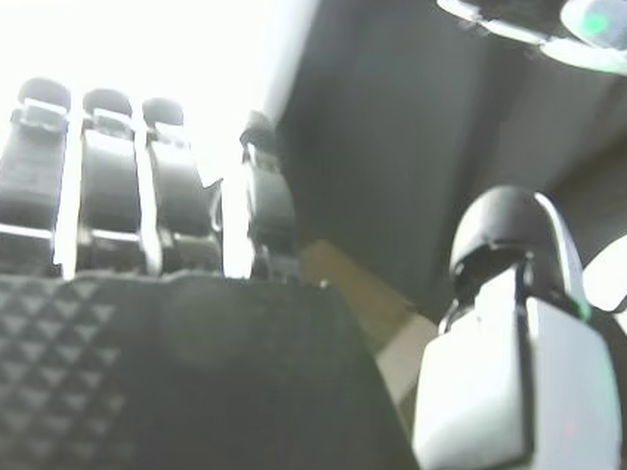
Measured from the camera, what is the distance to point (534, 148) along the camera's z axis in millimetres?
821

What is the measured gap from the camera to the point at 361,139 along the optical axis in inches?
34.71

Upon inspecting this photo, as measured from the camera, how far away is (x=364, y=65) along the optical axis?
829 mm

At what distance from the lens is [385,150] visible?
2.886 ft

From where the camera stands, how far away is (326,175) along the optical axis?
92.5cm

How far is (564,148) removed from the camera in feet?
2.649

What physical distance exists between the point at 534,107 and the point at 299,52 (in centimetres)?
38.3

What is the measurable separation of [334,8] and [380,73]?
5.07 inches

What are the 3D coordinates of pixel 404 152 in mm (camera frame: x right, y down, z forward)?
(157, -144, 873)

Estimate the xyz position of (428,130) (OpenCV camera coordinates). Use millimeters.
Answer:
(193, -177, 849)

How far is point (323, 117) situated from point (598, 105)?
0.432 meters

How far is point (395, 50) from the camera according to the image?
31.89 inches

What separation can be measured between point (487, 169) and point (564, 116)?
5.45 inches

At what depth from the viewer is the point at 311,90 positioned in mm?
868

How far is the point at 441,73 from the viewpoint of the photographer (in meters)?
0.810

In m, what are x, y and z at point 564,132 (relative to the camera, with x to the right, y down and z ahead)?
(0.395, -0.163, 0.799)
